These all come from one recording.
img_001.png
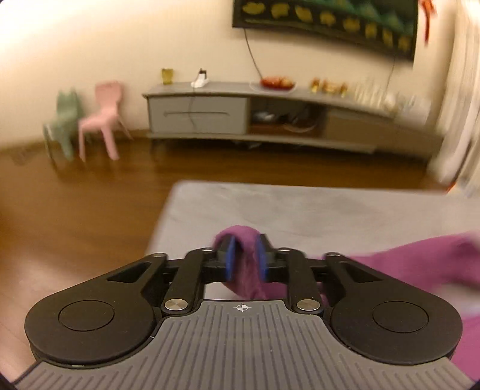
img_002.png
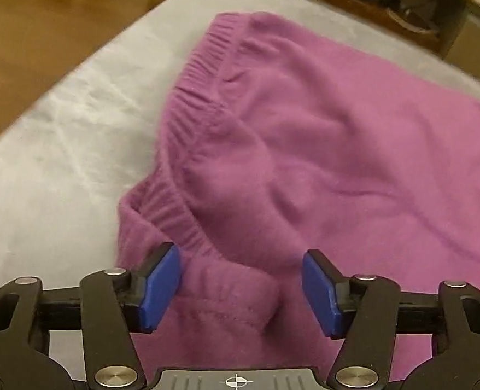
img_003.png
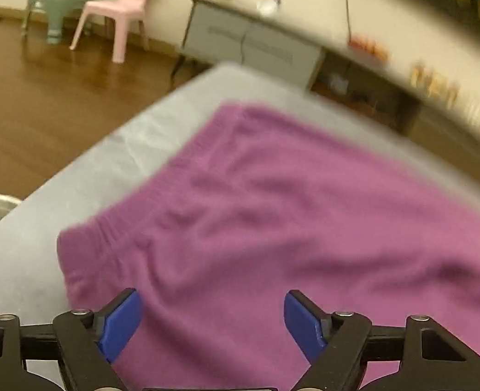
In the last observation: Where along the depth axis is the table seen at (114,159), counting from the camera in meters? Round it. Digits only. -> 0.3
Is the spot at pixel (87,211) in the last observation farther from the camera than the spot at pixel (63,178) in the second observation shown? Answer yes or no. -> Yes.
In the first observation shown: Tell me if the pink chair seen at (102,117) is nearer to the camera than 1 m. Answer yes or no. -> No.
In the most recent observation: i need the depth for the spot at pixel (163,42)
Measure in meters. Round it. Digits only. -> 2.0
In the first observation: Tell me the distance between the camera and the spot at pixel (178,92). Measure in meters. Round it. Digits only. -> 1.4
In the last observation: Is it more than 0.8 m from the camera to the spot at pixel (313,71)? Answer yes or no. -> Yes.
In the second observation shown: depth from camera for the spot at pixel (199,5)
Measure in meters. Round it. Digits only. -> 0.4
